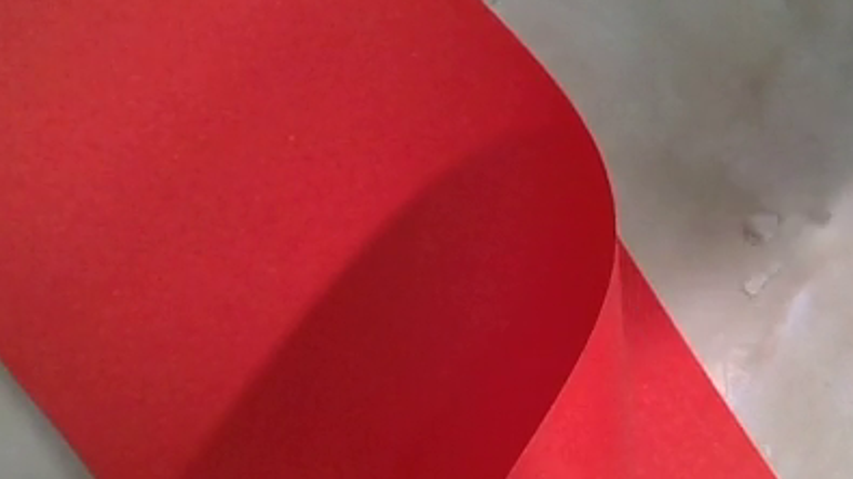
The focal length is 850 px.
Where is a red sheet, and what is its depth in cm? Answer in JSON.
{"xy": [271, 214], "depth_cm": 13.8}
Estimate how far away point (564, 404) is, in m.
0.150
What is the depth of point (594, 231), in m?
0.156
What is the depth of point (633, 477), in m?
0.154
